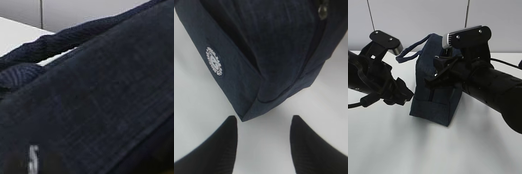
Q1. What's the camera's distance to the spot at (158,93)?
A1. 19.8 centimetres

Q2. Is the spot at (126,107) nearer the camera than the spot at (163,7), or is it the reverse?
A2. the spot at (126,107)

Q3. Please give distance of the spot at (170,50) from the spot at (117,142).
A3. 5.5 centimetres

